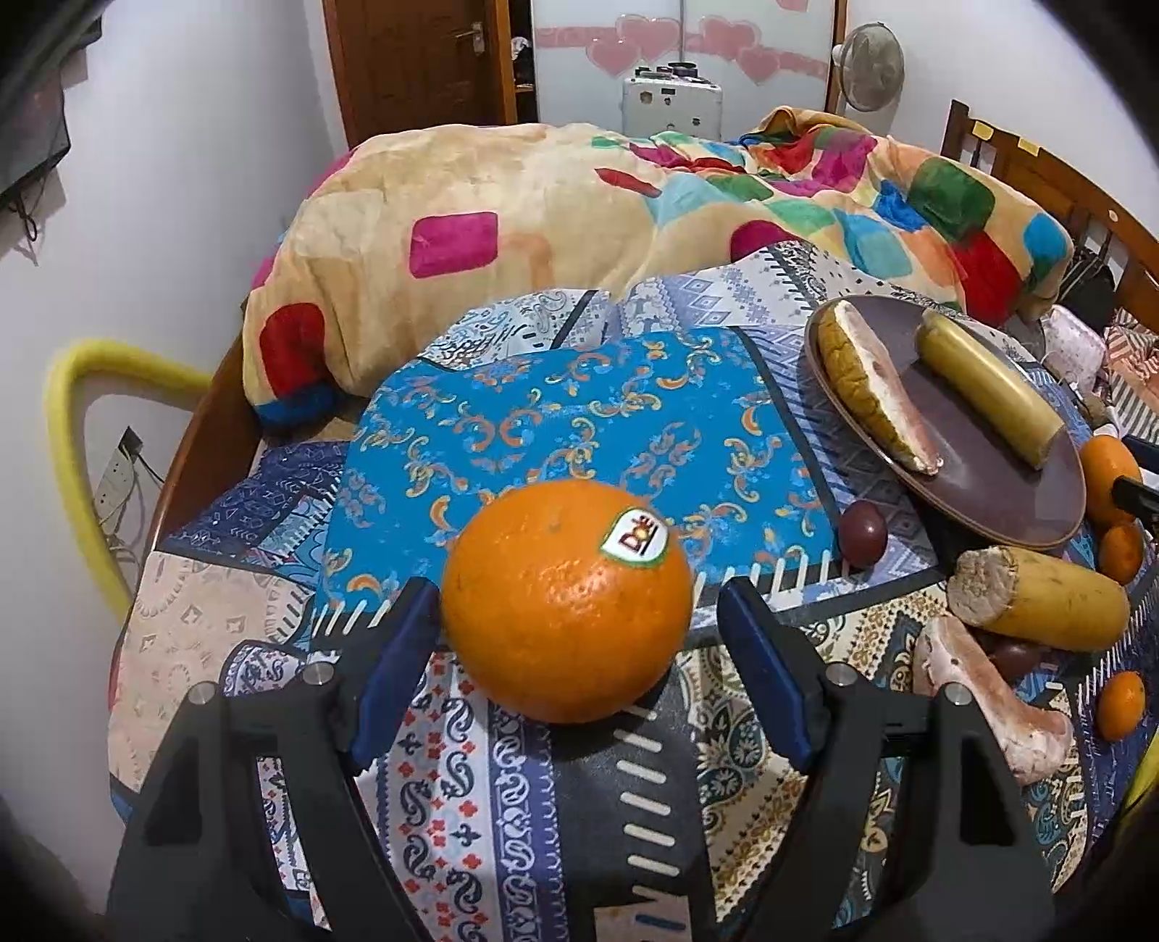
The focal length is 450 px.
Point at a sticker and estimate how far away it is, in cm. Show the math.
Position in the image: (637, 538)
Opposite edges: (613, 525), (664, 551)
Size in the image = sqrt((664 - 613)^2 + (551 - 525)^2) = 57 px
Actual size: about 1.3 cm
Depth = focal length * actual size / size in the image = 450 * 1.3 / 57 = 10.3 cm
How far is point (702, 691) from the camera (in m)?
0.119
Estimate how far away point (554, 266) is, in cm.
37.5
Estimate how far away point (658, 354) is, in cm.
21.4
